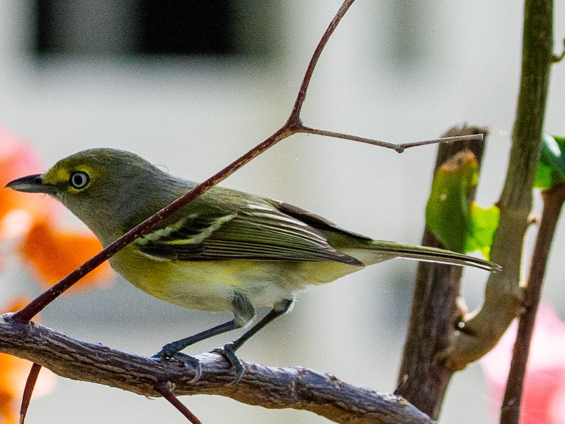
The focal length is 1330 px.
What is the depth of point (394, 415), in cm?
25.3
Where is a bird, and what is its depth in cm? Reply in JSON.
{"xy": [213, 242], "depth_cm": 32.2}
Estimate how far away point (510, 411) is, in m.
0.281
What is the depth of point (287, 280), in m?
0.324
